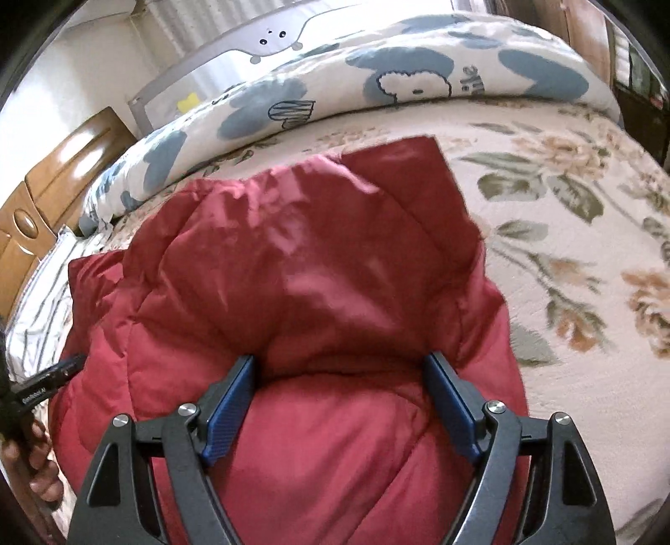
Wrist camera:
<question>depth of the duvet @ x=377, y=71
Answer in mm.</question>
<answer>395</answer>
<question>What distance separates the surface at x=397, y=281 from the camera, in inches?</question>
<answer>4.6</answer>
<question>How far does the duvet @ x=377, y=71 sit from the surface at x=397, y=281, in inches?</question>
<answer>20.9</answer>
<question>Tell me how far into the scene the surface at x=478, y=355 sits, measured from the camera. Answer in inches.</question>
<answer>4.2</answer>
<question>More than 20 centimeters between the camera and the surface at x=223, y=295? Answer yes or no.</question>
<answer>No</answer>
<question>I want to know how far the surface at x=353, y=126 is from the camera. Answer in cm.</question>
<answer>42.6</answer>
